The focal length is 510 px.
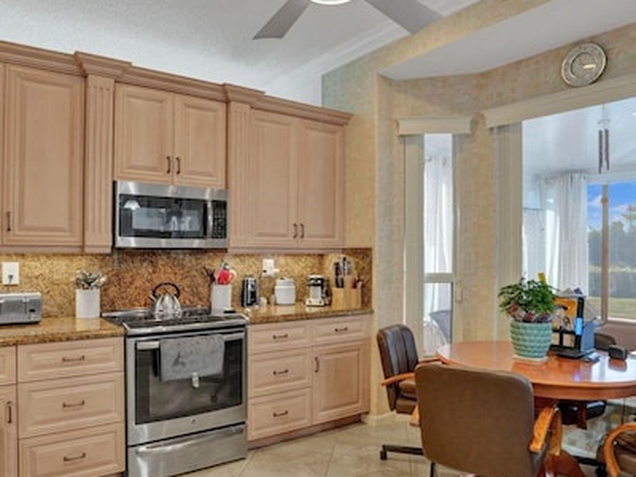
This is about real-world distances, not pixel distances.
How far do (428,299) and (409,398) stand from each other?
4.26 feet

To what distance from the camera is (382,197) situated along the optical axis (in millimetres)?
4139

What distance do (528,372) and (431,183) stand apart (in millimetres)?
2108

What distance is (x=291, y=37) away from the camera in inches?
155

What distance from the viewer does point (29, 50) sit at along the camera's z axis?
9.63 ft

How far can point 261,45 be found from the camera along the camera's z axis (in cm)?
404

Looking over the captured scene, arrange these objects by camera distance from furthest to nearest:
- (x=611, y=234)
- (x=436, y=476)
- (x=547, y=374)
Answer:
(x=611, y=234), (x=436, y=476), (x=547, y=374)

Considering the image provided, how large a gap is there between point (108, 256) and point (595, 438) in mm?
3605

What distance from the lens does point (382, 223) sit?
13.5 ft

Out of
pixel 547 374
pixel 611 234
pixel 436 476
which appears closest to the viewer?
pixel 547 374

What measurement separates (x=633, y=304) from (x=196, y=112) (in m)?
3.26

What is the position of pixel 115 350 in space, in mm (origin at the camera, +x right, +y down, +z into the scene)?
(-1179, 651, 2872)

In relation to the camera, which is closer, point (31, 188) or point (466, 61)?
point (31, 188)

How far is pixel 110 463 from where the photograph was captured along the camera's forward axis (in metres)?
2.84

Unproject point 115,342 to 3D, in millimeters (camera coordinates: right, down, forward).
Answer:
(-1179, 605, 2873)

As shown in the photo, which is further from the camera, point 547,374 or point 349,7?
point 349,7

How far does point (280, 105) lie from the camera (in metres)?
4.01

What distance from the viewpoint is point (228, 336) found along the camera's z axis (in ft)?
10.7

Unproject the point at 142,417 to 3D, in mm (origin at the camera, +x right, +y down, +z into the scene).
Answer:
(-1046, 1061, 2935)

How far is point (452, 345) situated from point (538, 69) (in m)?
2.10

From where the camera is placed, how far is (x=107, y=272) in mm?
3489

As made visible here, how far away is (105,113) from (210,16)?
40.5 inches
